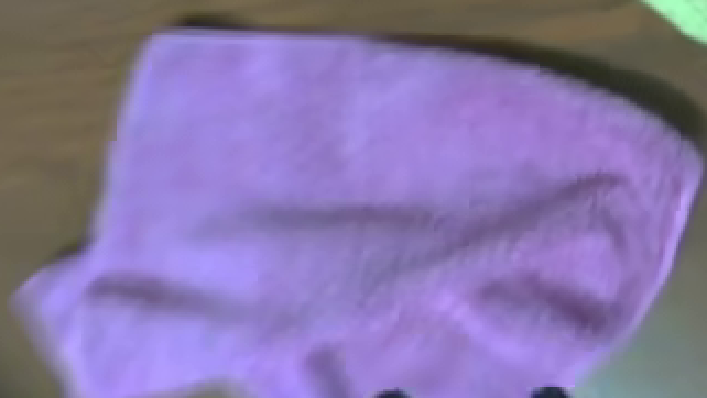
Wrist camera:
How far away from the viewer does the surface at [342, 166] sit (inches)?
13.8
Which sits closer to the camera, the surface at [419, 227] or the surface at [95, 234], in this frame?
surface at [419, 227]
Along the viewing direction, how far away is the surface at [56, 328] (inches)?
16.9
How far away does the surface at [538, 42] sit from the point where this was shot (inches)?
12.1
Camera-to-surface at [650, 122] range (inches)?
10.8
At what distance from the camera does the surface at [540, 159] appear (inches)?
12.1
